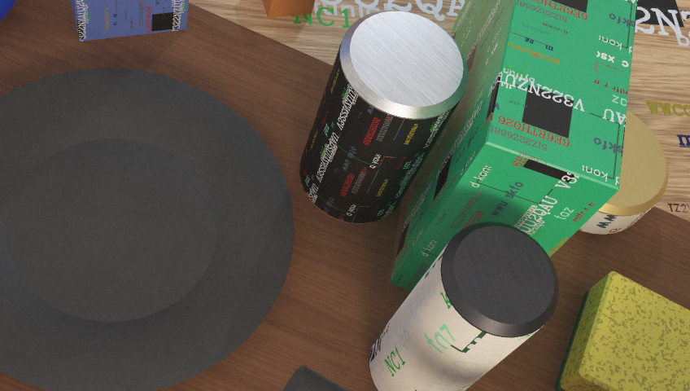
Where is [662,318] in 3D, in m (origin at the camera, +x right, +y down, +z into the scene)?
(0.181, 0.070, 0.491)

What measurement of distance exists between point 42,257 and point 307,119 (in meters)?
0.179

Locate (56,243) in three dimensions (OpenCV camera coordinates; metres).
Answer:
(-0.155, 0.026, 0.464)

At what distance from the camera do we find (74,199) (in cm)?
47.9

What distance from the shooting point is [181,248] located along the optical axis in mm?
479

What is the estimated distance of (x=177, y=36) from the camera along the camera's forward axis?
0.551 meters

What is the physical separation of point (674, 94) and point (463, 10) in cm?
17.1

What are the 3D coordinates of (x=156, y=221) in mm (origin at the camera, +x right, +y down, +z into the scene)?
(-105, 14, 483)

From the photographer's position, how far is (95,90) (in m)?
0.505

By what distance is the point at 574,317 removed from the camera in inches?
20.39

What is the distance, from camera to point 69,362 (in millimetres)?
429

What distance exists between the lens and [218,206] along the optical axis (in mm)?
495

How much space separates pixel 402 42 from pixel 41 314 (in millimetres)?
229

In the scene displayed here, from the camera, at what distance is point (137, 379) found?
430 mm

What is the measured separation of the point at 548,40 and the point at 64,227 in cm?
27.1

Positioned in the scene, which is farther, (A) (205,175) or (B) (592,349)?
(A) (205,175)

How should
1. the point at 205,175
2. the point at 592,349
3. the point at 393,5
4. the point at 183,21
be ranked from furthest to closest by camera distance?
the point at 393,5 → the point at 183,21 → the point at 205,175 → the point at 592,349

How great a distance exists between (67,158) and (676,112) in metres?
0.415

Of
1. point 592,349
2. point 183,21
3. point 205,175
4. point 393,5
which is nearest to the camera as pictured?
point 592,349

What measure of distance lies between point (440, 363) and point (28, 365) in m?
0.200

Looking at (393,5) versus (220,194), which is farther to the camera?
(393,5)

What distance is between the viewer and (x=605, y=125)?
1.269 feet
